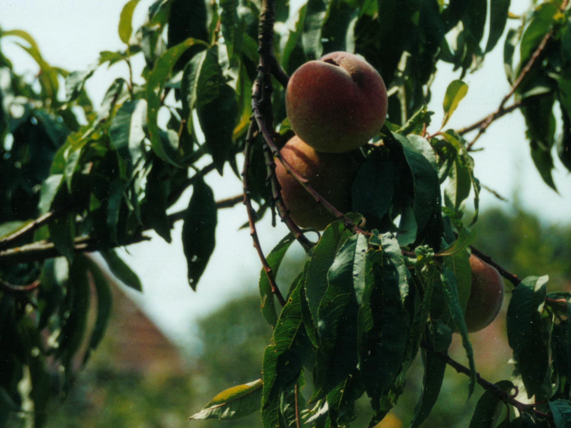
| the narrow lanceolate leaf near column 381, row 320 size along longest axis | 105 millimeters |
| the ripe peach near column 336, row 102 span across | 76 millimeters |
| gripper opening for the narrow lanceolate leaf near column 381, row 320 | 30 millimeters |
